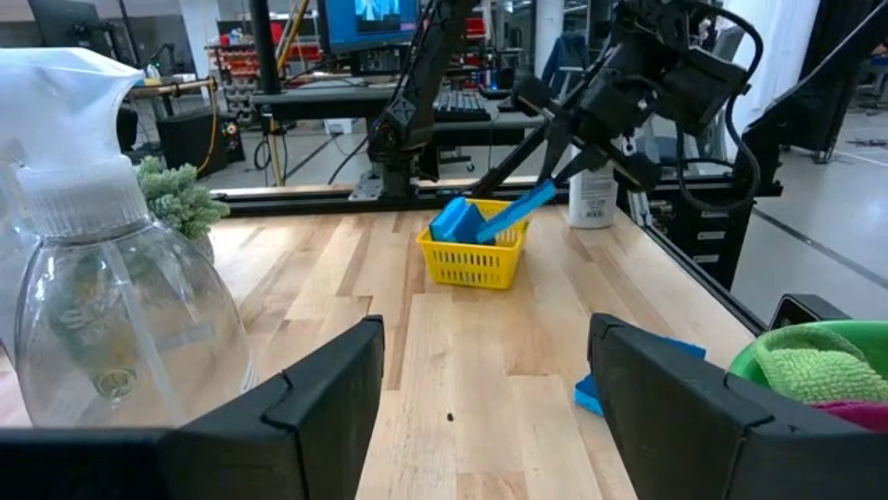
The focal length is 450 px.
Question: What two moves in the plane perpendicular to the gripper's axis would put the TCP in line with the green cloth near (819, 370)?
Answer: Move the gripper 113 mm to the right and 31 mm down.

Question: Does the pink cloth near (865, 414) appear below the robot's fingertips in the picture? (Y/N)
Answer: Y.

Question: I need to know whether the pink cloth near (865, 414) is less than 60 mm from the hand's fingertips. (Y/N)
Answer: N.

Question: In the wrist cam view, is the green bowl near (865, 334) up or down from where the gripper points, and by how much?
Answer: You need 43 mm down.

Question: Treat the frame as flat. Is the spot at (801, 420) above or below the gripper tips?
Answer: The spot at (801, 420) appears below the gripper tips in the frame.

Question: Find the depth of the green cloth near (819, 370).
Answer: Roughly 147 mm.

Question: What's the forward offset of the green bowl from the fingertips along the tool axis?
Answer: Close to 73 mm.

